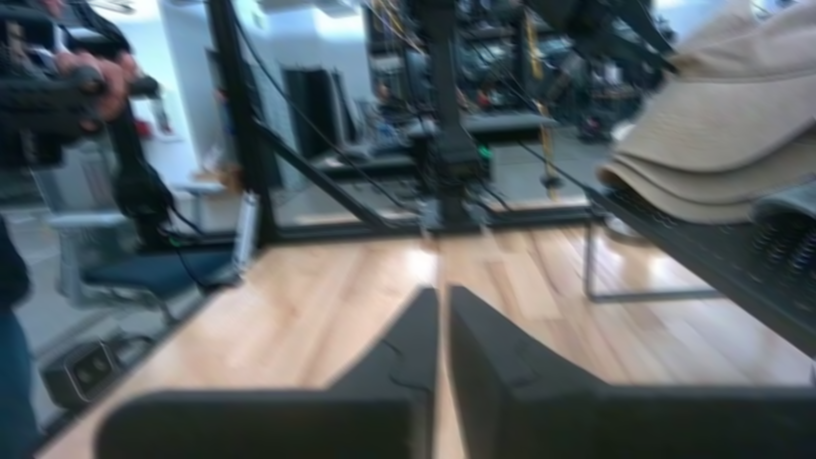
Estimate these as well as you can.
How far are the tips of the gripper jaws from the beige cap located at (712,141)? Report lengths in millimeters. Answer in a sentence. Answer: It measures 330 millimetres.
